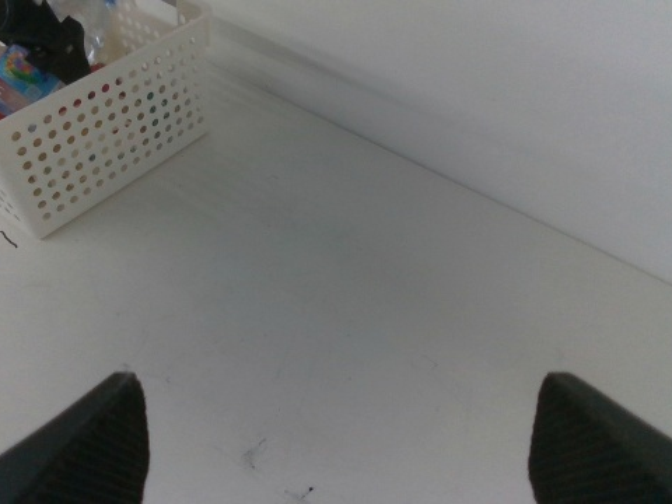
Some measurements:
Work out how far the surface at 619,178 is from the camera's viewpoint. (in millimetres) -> I'd say 574 millimeters.
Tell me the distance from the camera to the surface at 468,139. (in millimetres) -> Looks like 655 millimeters.
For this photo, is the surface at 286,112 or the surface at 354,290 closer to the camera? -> Closer: the surface at 354,290
